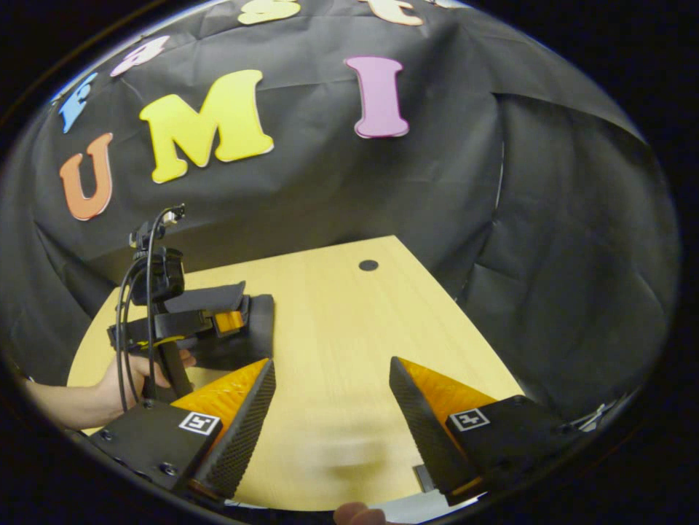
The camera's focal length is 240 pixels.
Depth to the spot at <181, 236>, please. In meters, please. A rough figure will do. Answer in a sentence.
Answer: The z-distance from the camera to the spot at <181, 236> is 0.58 meters.
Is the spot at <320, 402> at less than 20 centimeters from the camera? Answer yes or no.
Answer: no
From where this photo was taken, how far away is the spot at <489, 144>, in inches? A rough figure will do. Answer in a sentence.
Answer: The spot at <489, 144> lies at roughly 22 inches from the camera.
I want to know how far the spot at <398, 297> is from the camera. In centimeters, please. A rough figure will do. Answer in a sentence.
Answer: From the lens, the spot at <398, 297> is about 52 centimeters away.
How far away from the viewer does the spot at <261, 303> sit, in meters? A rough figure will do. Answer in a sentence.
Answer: The spot at <261, 303> sits 0.48 meters from the camera.
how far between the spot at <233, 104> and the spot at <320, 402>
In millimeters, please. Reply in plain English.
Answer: Straight-line distance, the spot at <233, 104> to the spot at <320, 402>: 763 millimeters.
